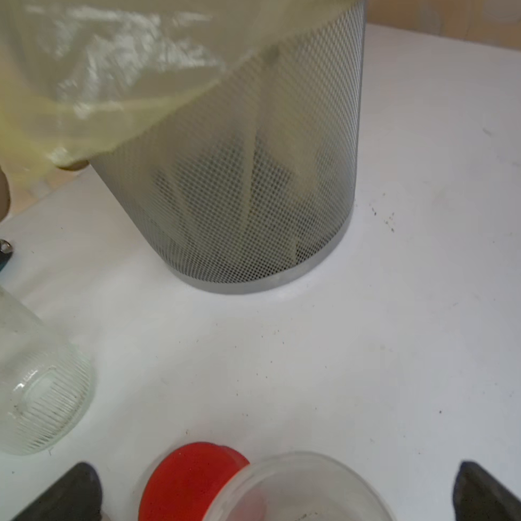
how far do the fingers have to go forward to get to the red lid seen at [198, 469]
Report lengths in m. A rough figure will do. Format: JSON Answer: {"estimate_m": 0.08}
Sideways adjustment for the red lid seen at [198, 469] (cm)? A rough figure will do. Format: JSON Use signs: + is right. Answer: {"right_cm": -5}
